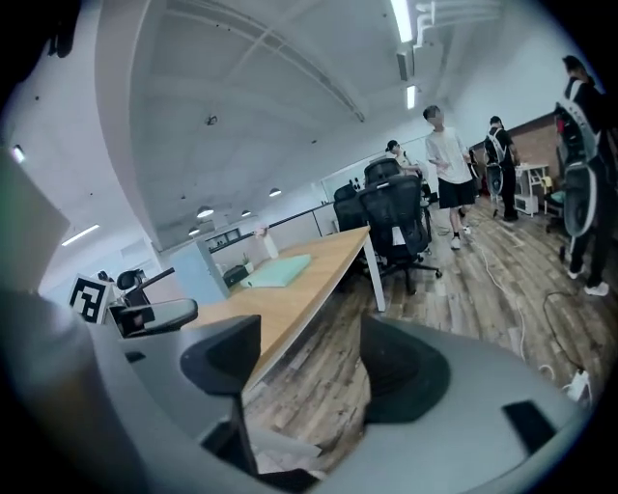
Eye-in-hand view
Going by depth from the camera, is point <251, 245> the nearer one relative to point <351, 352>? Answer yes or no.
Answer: No.
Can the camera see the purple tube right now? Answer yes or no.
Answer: No.
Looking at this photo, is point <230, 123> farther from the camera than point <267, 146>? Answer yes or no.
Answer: No.
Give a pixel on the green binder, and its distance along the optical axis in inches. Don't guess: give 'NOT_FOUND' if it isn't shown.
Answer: <278, 271>, 26.1 inches
